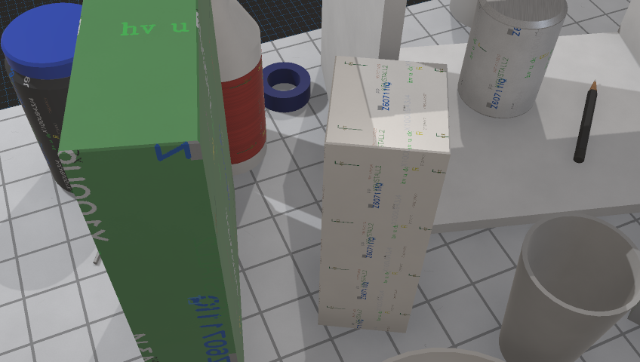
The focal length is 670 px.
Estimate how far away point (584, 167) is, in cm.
59.2
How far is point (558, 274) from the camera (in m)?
0.47
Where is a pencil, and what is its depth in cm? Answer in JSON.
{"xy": [586, 124], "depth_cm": 61.4}
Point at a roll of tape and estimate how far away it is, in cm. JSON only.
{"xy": [287, 76], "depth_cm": 66.6}
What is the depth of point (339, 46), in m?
0.56
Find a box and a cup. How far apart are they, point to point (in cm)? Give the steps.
Box: at (380, 188), depth ≈ 37.3 cm
Cup: at (575, 277), depth ≈ 46.5 cm
Gap in the image plane ≈ 15.5 cm
Depth gap = 46.5 − 37.3 = 9.2 cm
Total distance = √(gap in the image plane² + depth gap²) = √(15.5² + 9.2²) = 18.0 cm
